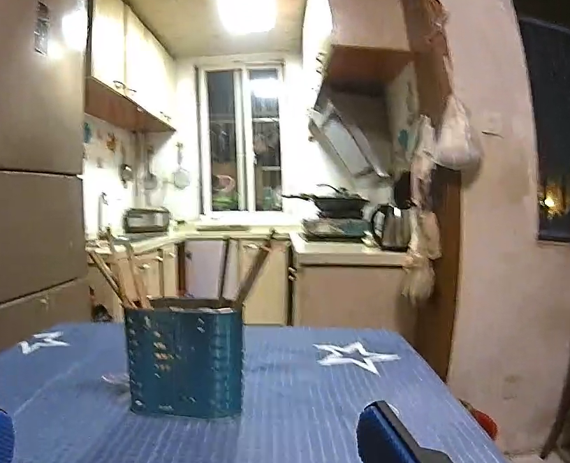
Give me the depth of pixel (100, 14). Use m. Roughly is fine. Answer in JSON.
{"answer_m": 2.0}
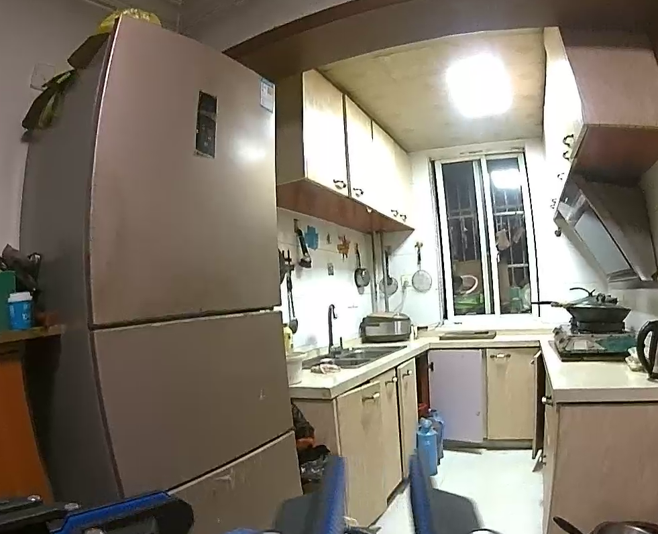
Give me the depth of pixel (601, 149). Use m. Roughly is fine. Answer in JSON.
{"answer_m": 1.3}
